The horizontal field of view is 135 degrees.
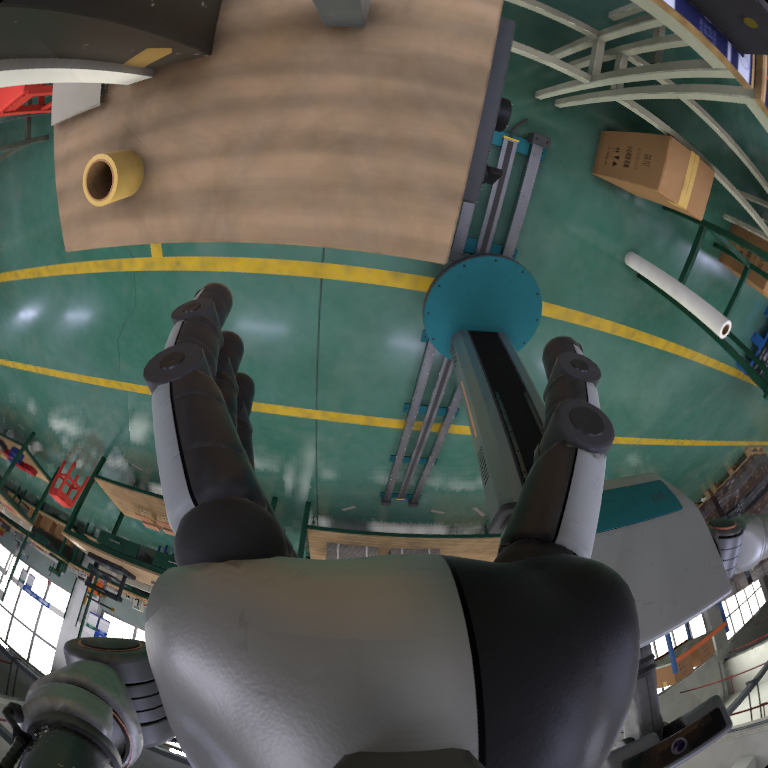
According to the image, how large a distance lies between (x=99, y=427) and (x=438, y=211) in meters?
2.86

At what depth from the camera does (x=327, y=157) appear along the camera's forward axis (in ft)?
0.90

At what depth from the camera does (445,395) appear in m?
1.64

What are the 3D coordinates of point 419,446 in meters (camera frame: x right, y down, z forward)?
(0.205, 0.360, 1.850)

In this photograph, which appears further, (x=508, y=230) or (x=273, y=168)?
(x=508, y=230)

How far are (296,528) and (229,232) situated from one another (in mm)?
2834

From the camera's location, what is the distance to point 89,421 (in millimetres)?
1848

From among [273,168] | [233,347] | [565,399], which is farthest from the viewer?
[273,168]

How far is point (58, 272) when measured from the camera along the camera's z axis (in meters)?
1.09

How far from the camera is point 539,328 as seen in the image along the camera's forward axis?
1.38 m

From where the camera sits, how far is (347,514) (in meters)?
2.45

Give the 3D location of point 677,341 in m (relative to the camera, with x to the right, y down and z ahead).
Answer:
(1.749, -0.253, 1.375)

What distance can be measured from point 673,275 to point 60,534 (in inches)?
322.41

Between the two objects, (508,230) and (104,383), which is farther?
(104,383)

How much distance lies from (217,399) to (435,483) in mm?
2228

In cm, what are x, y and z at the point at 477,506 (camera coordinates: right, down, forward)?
(74.0, 97.0, 238.6)

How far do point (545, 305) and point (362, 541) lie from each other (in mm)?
2001

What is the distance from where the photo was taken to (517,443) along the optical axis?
712 mm

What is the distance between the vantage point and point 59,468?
2.21 meters

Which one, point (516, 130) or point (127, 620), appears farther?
point (127, 620)

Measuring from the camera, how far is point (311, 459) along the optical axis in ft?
6.51

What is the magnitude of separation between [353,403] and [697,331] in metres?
2.15

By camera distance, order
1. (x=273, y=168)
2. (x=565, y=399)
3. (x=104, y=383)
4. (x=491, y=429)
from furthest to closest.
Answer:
(x=104, y=383), (x=491, y=429), (x=273, y=168), (x=565, y=399)
